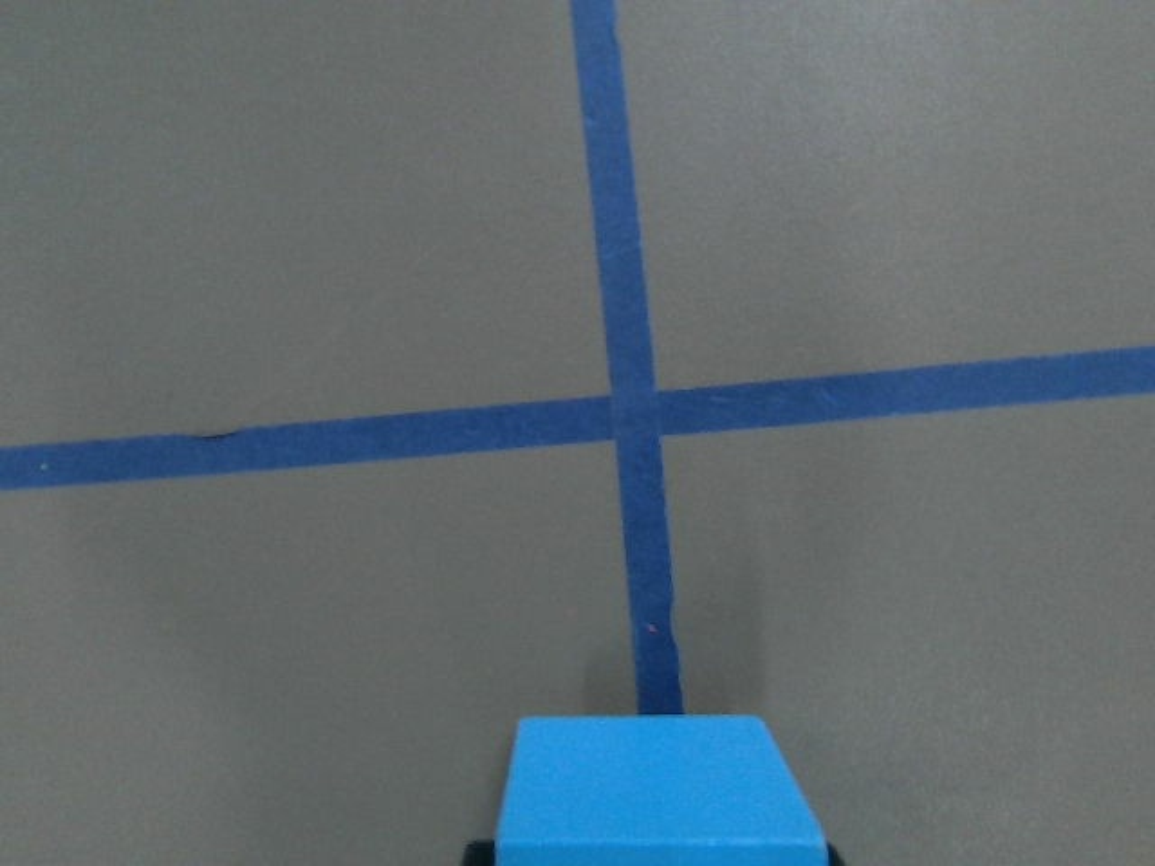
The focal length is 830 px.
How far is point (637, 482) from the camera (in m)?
0.185
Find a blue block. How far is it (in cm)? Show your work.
Location: (623, 789)
Endpoints: (506, 791), (800, 791)
Span in pixels = 800 - 506 = 294 px
Real span ~ 4.6 cm
Depth = focal length * real span / span in pixels = 830 * 4.6 / 294 = 13.0 cm
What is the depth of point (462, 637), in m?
0.188
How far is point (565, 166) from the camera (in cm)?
18.6
